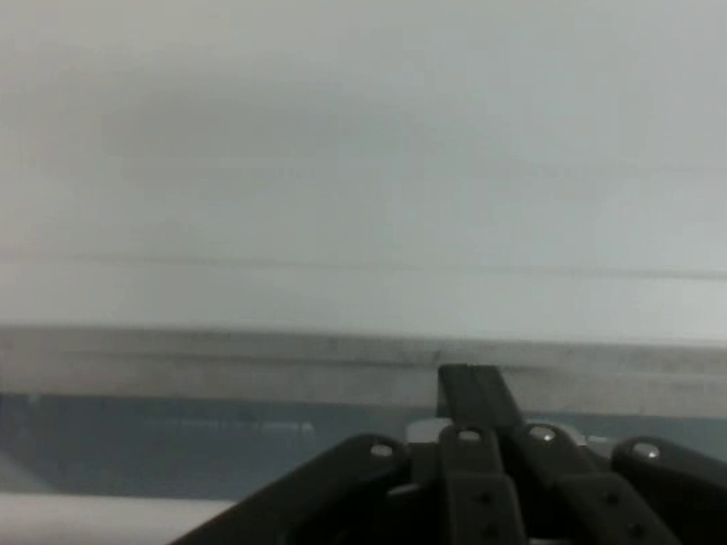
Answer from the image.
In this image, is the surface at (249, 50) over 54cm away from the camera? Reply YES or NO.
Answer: NO
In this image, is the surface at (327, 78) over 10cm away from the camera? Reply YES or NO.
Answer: YES
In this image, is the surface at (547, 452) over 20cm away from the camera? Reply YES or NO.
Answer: NO
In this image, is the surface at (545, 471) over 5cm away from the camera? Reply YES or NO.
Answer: YES
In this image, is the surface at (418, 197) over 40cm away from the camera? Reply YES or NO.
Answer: NO
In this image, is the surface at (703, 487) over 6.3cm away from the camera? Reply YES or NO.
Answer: YES
